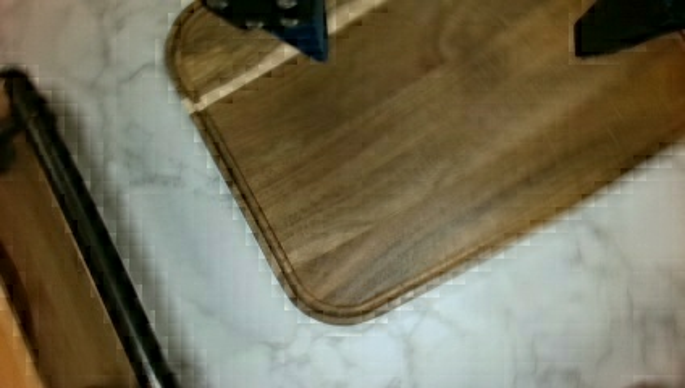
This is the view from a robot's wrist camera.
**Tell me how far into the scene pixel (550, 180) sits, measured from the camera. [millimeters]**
Close to 399 millimeters.

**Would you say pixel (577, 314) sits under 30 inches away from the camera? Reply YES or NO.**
YES

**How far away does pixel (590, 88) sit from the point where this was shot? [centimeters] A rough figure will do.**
41 centimeters, roughly.

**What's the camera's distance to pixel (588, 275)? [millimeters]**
It's 401 millimeters away.

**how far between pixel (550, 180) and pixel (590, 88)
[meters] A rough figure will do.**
Roughly 0.08 meters.

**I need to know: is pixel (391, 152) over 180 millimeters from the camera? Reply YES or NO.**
YES

